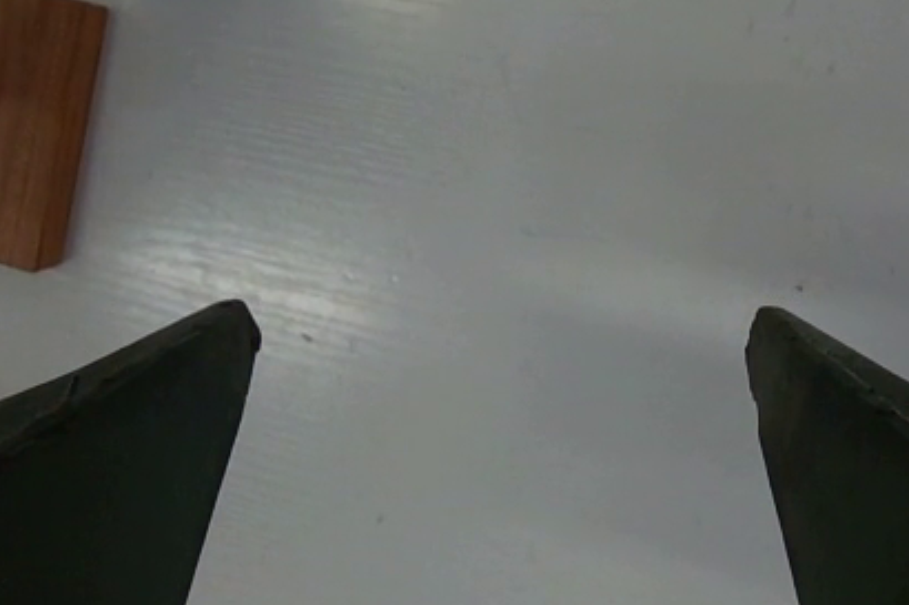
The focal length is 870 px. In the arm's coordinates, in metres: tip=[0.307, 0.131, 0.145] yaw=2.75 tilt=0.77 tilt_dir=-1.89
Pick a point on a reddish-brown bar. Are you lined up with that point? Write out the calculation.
Reddish-brown bar: at (45, 36)
Where the gripper would land if it went straight down: (544, 229)
Offset right in the image ≈ -0.154 m
Offset up in the image ≈ 0.062 m
Image right, in the arm's axes = (cos(yaw), sin(yaw)) = (cos(2.75), sin(2.75)) = (-0.924, 0.382)
Image up, in the arm's axes = (-sin(yaw), cos(yaw)) = (-0.382, -0.924)
Move = offset right × image right + offset up × image up = -0.154 × (-0.924, 0.382) + 0.062 × (-0.382, -0.924) = (0.119, -0.116) m
New position = tip + move = (0.307, 0.131) + (0.119, -0.116) = (0.426, 0.015) m
Length of the move = √(0.119² + (-0.116)²) = 0.166 m
Lined up (within 0.02 m)? 0.166 ≥ 0.02, so no
